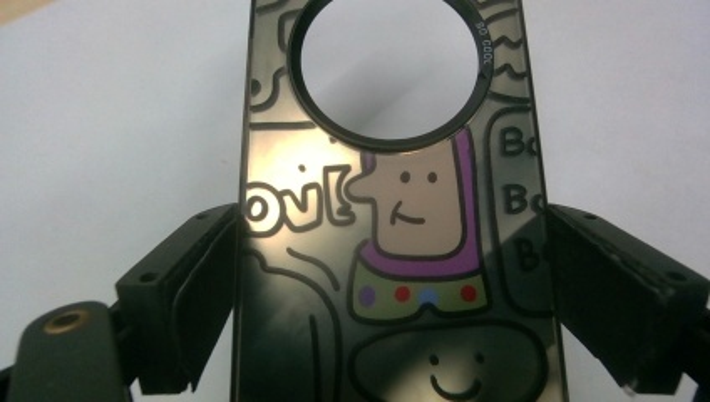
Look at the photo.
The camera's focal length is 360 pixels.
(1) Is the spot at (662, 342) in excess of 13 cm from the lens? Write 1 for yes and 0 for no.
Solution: 0
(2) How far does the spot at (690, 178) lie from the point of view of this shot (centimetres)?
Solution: The depth is 14.4 cm.
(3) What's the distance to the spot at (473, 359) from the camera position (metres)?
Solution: 0.076 m, roughly.
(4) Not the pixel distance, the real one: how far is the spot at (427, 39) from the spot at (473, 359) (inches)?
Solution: ~5.8 in
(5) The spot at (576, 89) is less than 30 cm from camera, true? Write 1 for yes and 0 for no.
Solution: 1
